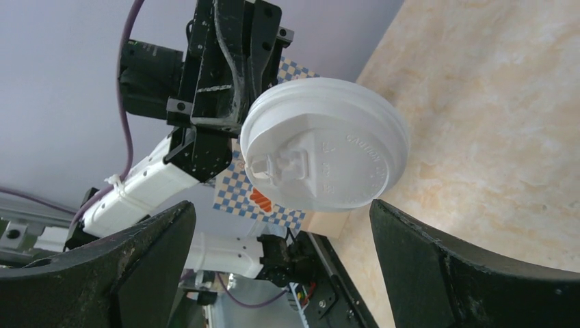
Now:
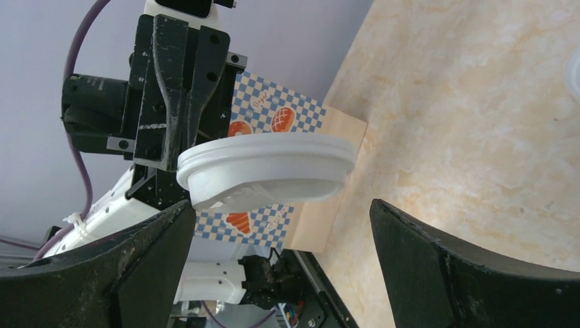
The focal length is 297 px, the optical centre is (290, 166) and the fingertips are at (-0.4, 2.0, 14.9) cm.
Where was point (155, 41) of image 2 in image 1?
[217, 11]
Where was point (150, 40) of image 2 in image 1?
[210, 10]
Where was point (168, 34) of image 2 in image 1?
[228, 5]
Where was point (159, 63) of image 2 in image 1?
[220, 31]
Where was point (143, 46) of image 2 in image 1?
[202, 15]
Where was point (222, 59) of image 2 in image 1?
[275, 31]
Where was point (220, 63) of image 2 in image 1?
[273, 34]
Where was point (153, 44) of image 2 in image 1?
[214, 13]
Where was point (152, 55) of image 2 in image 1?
[213, 24]
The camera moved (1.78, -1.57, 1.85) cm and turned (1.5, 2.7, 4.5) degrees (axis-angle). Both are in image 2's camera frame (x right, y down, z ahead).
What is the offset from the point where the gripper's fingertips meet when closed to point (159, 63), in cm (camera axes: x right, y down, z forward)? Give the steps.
Match in image 1: (220, 31)
Lens distortion: small
Corrected for the turn = (220, 31) rotated by (-1.5, -2.7, -4.5) degrees = (196, 45)
Shift in x = 196 - 159 = 37 px
Pixels from centre = 196 - 290 = -94 px
Depth = (focal length * move right - pixels from centre * move ahead) / shift = (297 * 1.78 - (-94) * 1.85) / 37 = (528.66 - (-173.9)) / 37 = 702.56 / 37 = 19.0 cm
Right of the camera = (x - centre x) * depth / focal length = (159 - 290) * 19.0 / 297 = -8.4 cm
Down from the camera = (y - centre y) * depth / focal length = (63 - 166) * 19.0 / 297 = -6.6 cm
From the fingertips = (right, down, depth) - fingertips = (-8.4, -6.6, 19.0) - (-0.4, 2.0, 14.9) = (-8.0, -8.6, 4.1) cm
Is that point where the fingertips would close? no
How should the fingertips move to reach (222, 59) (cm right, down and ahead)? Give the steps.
Match in image 1: (275, 31)
Lens distortion: small
Corrected for the turn = (275, 31) rotated by (-1.5, -2.7, -4.5) degrees = (251, 42)
Shift in x = 251 - 222 = 29 px
Pixels from centre = 251 - 290 = -39 px
Depth = (focal length * move right - pixels from centre * move ahead) / shift = (297 * 1.78 - (-39) * 1.85) / 29 = (528.66 - (-72.15)) / 29 = 600.81 / 29 = 20.7 cm
Right of the camera = (x - centre x) * depth / focal length = (222 - 290) * 20.7 / 297 = -4.7 cm
Down from the camera = (y - centre y) * depth / focal length = (59 - 166) * 20.7 / 297 = -7.5 cm
From the fingertips = (right, down, depth) - fingertips = (-4.7, -7.5, 20.7) - (-0.4, 2.0, 14.9) = (-4.3, -9.5, 5.8) cm
Is that point where the fingertips would close? no
